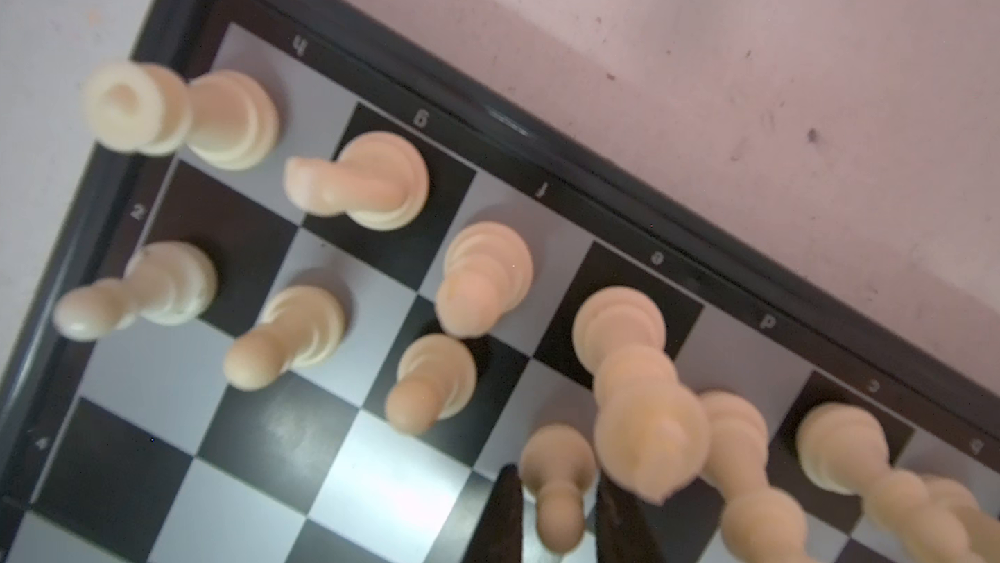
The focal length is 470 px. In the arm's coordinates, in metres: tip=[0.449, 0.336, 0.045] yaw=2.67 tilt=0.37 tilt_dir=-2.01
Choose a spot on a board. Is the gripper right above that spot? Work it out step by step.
Board: pixel (169, 506)
Going straight down, the gripper lands at: (550, 489)
Gap right in the picture ≈ -0.086 m
Gap up in the picture ≈ -0.010 m
Picture right, in the arm's axes = (cos(yaw), sin(yaw)) = (cos(2.67), sin(2.67)) = (-0.891, 0.454)
Picture up, in the arm's axes = (-sin(yaw), cos(yaw)) = (-0.454, -0.891)
Move = gap right * picture right + gap up * picture up = -0.086 * (-0.891, 0.454) + (-0.010) * (-0.454, -0.891) = (0.081, -0.030) m
Target = tip + move = (0.449, 0.336) + (0.081, -0.030) = (0.530, 0.306) m
Distance to move = sqrt(0.081^2 + (-0.030)^2) = 0.086 m
Lined up (within 0.02 m)? 0.086 >= 0.02, so no
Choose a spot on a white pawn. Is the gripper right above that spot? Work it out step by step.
White pawn: pixel (164, 289)
Going straight down, the gripper lands at: (550, 489)
Gap right in the picture ≈ -0.074 m
Gap up in the picture ≈ 0.039 m
Picture right, in the arm's axes = (cos(yaw), sin(yaw)) = (cos(2.67), sin(2.67)) = (-0.891, 0.454)
Picture up, in the arm's axes = (-sin(yaw), cos(yaw)) = (-0.454, -0.891)
Move = gap right * picture right + gap up * picture up = -0.074 * (-0.891, 0.454) + 0.039 * (-0.454, -0.891) = (0.048, -0.068) m
Target = tip + move = (0.449, 0.336) + (0.048, -0.068) = (0.497, 0.268) m
Distance to move = sqrt(0.048^2 + (-0.068)^2) = 0.083 m
Lined up (within 0.02 m)? 0.083 >= 0.02, so no
